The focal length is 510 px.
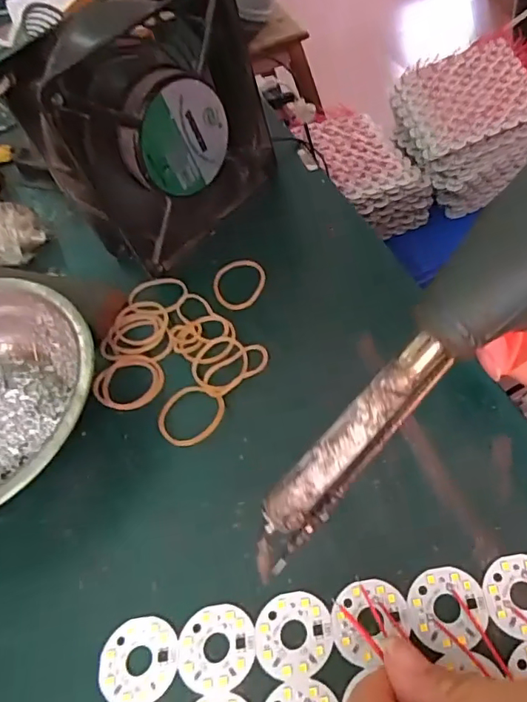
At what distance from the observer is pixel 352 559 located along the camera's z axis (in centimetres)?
21.0

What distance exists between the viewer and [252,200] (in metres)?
0.354

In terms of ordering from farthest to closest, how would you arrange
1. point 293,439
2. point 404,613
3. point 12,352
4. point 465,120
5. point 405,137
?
point 405,137, point 465,120, point 12,352, point 293,439, point 404,613

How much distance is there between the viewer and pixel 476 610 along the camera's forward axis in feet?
0.612

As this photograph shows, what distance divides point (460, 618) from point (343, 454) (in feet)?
0.285

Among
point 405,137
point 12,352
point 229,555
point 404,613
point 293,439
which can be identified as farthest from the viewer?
point 405,137

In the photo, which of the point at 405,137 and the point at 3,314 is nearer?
the point at 3,314

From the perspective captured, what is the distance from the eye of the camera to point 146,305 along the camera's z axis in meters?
0.317

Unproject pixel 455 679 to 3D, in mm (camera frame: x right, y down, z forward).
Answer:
(62, 105, 152)

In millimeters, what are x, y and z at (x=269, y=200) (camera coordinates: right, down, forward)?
(7, -100, 351)

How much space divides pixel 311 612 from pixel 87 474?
12.8cm

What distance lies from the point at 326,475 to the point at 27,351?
20.3 centimetres

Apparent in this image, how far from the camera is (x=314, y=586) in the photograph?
208 millimetres

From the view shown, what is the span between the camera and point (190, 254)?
1.088ft

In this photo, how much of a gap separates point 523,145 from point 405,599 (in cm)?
89.6

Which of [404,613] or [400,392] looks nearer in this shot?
[400,392]

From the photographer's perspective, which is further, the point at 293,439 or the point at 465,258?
the point at 293,439

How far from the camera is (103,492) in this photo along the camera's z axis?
0.258 metres

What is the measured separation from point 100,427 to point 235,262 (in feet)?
0.398

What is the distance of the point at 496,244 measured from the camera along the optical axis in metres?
0.162

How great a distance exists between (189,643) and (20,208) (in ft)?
0.930

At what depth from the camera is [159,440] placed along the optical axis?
0.867ft

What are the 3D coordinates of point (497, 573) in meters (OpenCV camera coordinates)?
(0.095, 0.091, 0.192)
